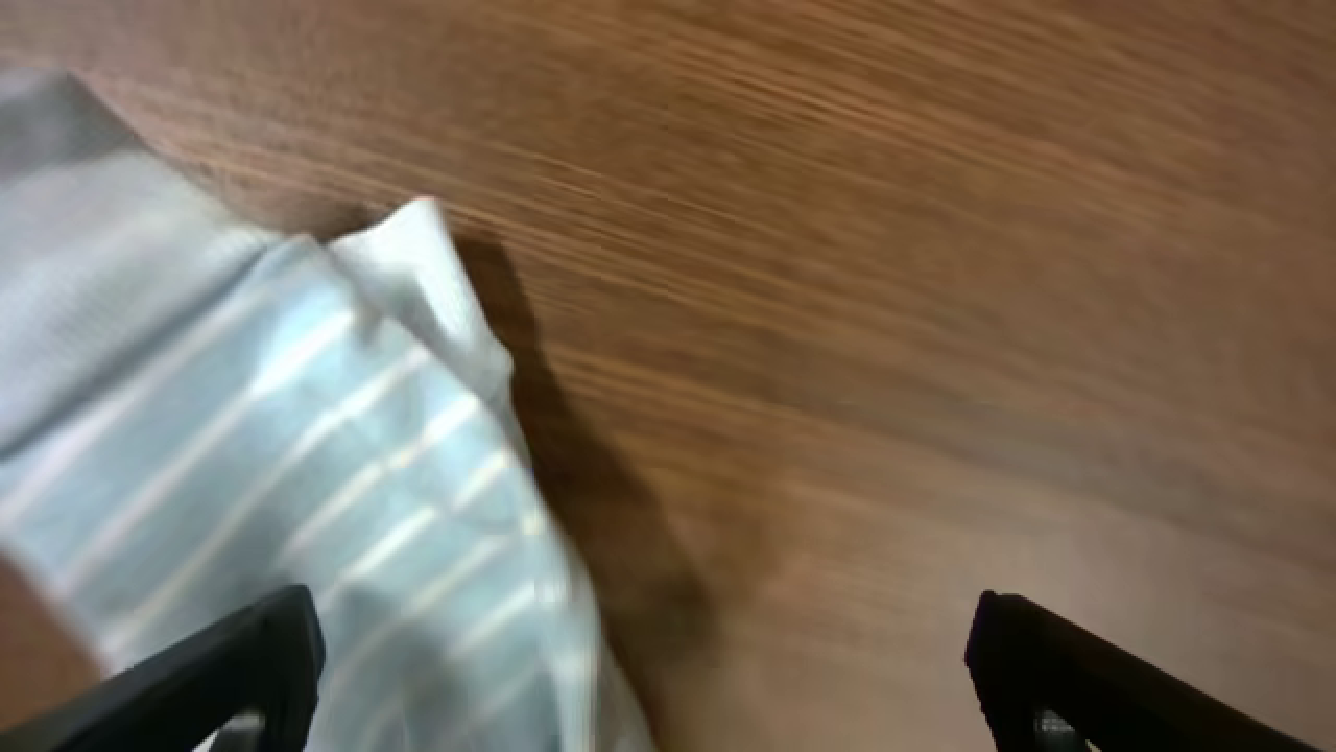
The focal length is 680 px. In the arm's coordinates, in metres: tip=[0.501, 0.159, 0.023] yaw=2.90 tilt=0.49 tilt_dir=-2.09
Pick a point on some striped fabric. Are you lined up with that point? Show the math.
Striped fabric: at (253, 460)
Going straight down, the gripper lands at: (637, 570)
Gap right in the image ~ -0.063 m
Gap up in the image ~ 0.021 m
Image right, in the arm's axes = (cos(yaw), sin(yaw)) = (cos(2.90), sin(2.90)) = (-0.971, 0.239)
Image up, in the arm's axes = (-sin(yaw), cos(yaw)) = (-0.239, -0.971)
Move = gap right * image right + gap up * image up = -0.063 * (-0.971, 0.239) + 0.021 * (-0.239, -0.971) = (0.056, -0.035) m
New position = tip + move = (0.501, 0.159) + (0.056, -0.035) = (0.557, 0.124) m
Distance to move = sqrt(0.056**2 + (-0.035)**2) = 0.066 m
Lined up (within 0.02 m)? 0.066 >= 0.02, so no
